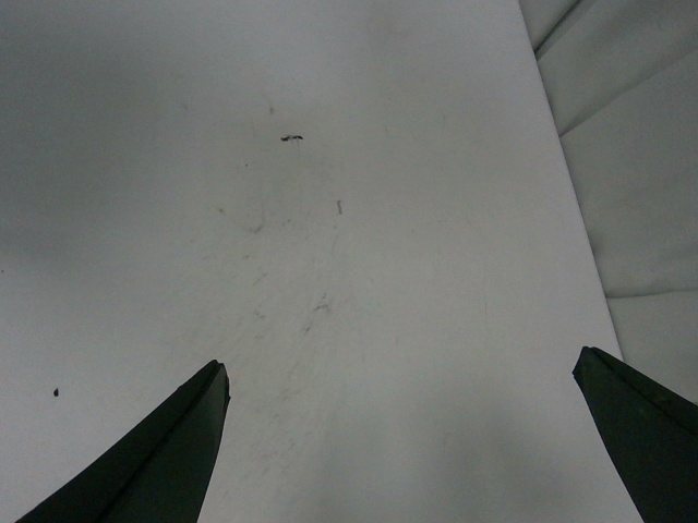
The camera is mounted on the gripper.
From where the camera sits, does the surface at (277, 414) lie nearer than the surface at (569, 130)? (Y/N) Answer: Y
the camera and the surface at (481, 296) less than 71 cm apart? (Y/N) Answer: Y
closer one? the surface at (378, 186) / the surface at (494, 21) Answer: Closer: the surface at (378, 186)
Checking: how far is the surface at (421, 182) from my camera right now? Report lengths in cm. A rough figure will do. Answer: Maybe 32 cm.
